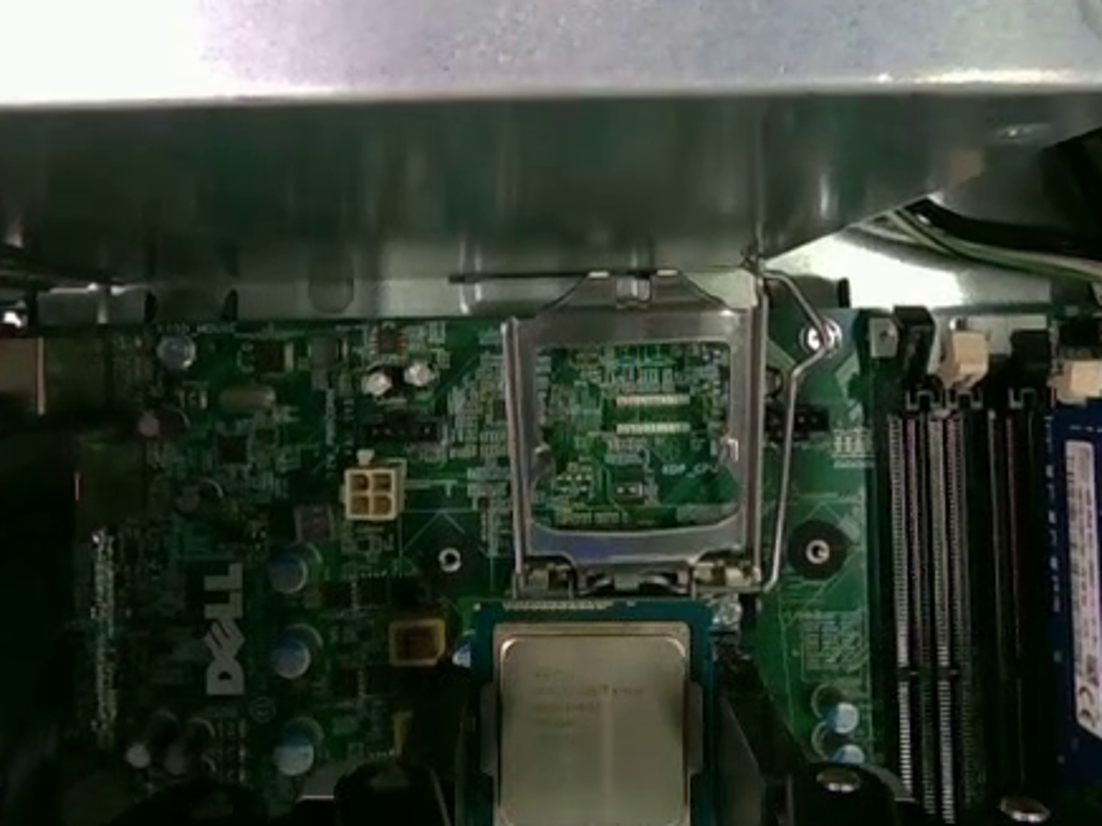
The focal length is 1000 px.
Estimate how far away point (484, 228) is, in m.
0.136
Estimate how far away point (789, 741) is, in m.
0.125
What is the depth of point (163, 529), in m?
0.205
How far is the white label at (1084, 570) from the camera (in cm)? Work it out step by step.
Physical span ≈ 5.3 cm
Edge pixels: (1080, 442), (1091, 730)
Span in pixels = sqrt((1091 - 1080)^2 + (730 - 442)^2) = 288 px
Depth = focal length * physical span / span in pixels = 1000 * 5.3 / 288 = 18.4 cm
